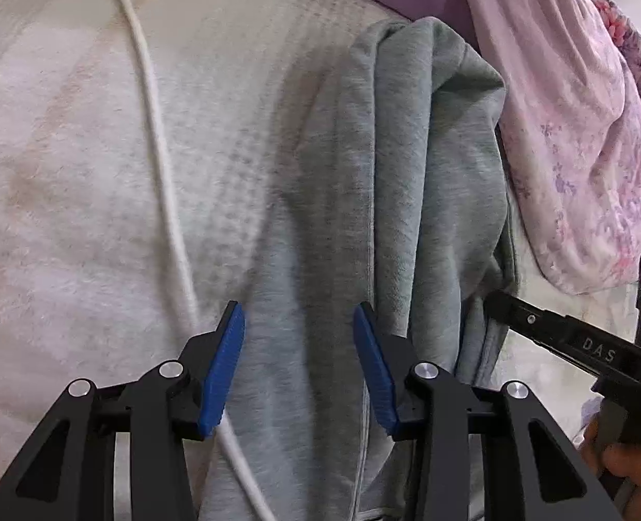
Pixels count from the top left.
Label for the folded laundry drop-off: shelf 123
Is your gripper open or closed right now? It's open.
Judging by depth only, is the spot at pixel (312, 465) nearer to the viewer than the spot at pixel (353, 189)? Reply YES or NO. NO.
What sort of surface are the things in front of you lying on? They are lying on a pale, cream-coloured fabric surface, like a bed covering.
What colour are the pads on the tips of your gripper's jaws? Blue.
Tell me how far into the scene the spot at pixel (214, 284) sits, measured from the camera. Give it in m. 0.137 m.
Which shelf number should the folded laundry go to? The folded laundry should go to shelf 123.
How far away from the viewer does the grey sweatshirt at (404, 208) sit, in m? 0.106 m.
